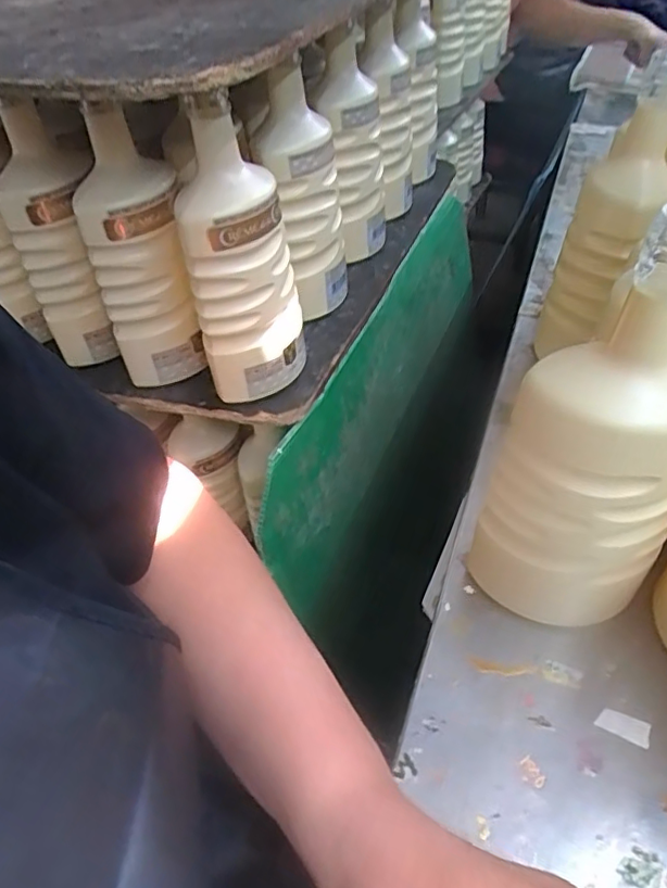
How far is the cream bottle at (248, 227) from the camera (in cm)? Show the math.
Edge pixels: (207, 92), (266, 397)
True size ≈ 24.1 cm
Apparent size = √((266 − 207)² + (397 − 92)²) = 311 px
Focal length ≈ 610 px
Depth = focal length × true size / apparent size = 610 × 24.1 / 311 = 47.3 cm
